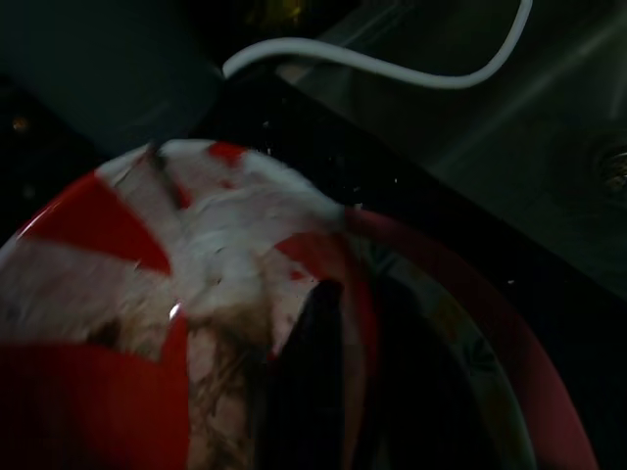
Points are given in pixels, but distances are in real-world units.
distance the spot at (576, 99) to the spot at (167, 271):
509 mm
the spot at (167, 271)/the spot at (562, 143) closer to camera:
The spot at (167, 271)
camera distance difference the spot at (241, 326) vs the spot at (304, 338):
54 mm
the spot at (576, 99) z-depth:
467 mm
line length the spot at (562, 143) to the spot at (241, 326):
453 mm
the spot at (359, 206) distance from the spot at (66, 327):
138 mm
